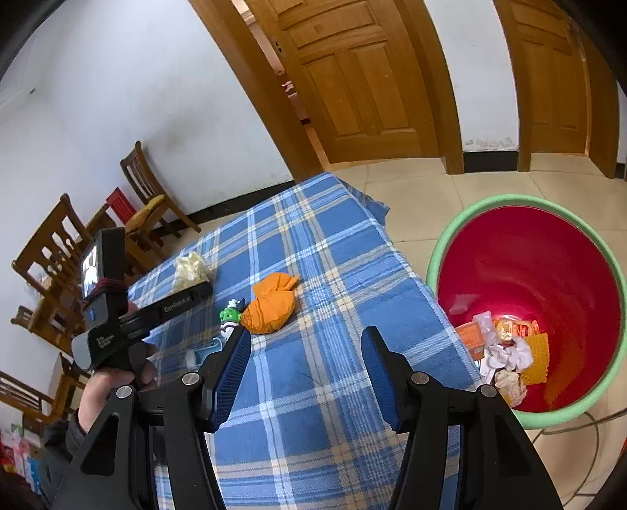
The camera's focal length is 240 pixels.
The red bin at <443, 251> is how far from the camera? Use centimetres. Roughly is fine.
=> 22 centimeters
how far between the orange wad at <270, 304> and the surface at <481, 348>
Use centimetres. Roughly is fine.
=> 33 centimeters
If I'm looking through this camera, how far away is the orange wad at <270, 304>? Use centimetres. Roughly is fine.
=> 20 centimeters
how far away is the surface at <131, 170> from the camera in this shot
Use centimetres. Roughly is fine.
=> 144 centimeters
Please tell me the depth of the surface at <397, 105> as seen from the camera. Use centimetres. Roughly is fine.
=> 108 centimeters
Please tell me the depth of the surface at <117, 215> as seen from the camera. Use centimetres. Roughly is fine.
=> 180 centimeters
From the camera's point of view, is the surface at <337, 462> or the surface at <282, 138> farther away?
=> the surface at <282, 138>
